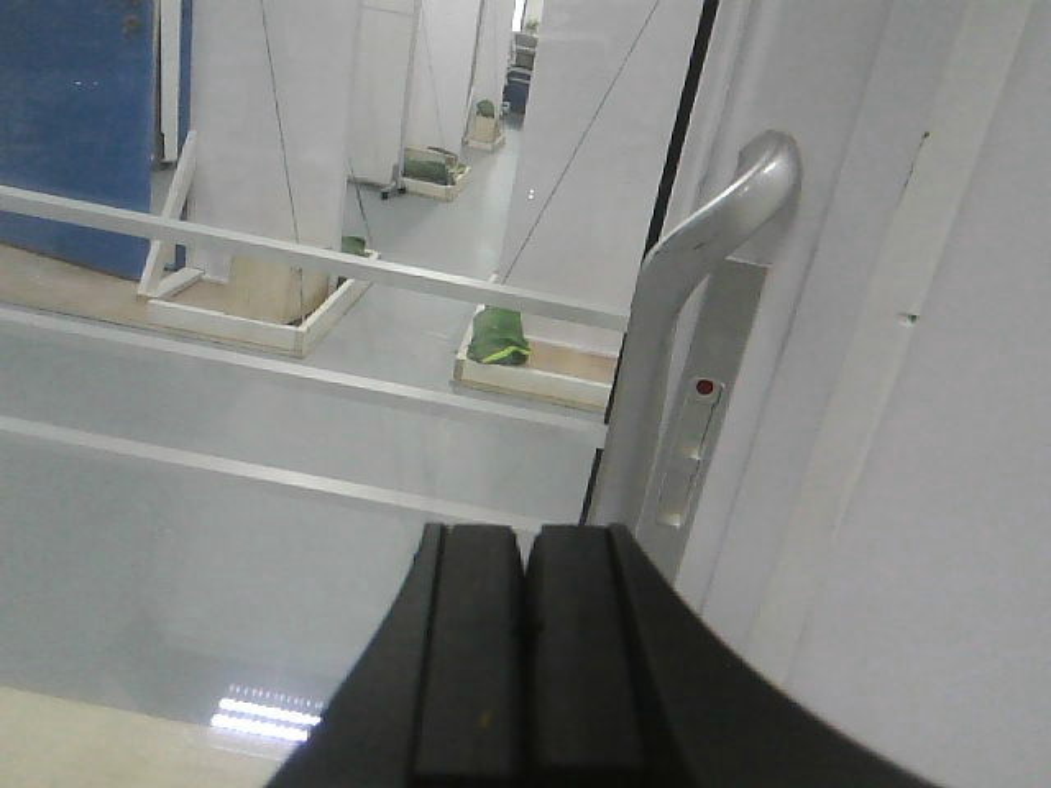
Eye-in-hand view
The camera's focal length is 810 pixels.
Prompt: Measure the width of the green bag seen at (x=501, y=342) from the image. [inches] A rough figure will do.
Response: Looks like 1 in.

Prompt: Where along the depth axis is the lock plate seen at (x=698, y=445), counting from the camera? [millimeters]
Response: 426 mm, roughly.

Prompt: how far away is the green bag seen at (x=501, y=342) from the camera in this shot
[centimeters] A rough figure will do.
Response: Its depth is about 43 cm.

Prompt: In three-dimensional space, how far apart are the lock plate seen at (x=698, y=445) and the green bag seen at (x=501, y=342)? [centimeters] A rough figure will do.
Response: It comes to 12 cm.

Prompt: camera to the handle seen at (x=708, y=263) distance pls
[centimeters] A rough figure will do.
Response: 35 cm from the camera.

